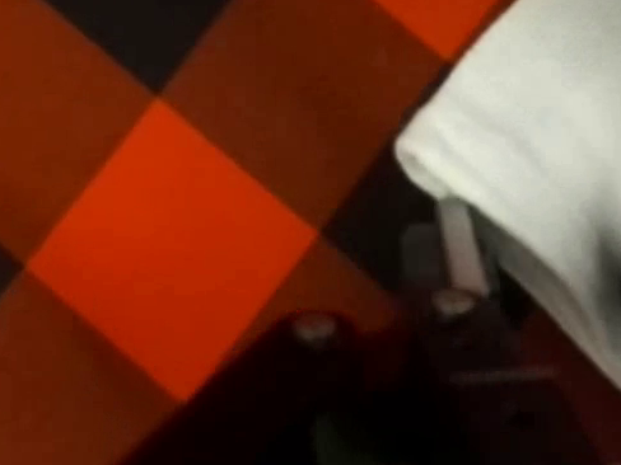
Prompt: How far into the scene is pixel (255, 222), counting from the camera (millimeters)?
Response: 177 mm.

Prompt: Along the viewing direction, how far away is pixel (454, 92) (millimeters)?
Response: 164 mm.

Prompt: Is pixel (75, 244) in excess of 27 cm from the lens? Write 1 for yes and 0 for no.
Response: 0

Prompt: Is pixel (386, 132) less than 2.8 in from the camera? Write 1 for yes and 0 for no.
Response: 0

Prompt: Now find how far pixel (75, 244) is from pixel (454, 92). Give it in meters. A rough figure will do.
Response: 0.08 m.

